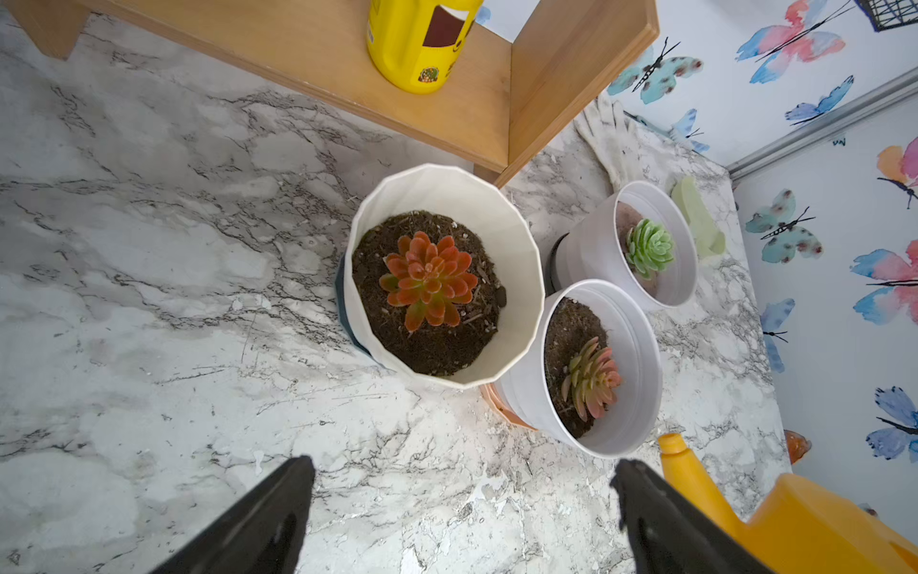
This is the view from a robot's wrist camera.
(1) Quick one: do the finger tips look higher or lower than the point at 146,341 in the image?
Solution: lower
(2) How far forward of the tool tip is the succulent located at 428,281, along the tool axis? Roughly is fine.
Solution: roughly 13 centimeters
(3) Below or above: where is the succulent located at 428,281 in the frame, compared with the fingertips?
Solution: above
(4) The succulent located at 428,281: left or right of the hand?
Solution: left
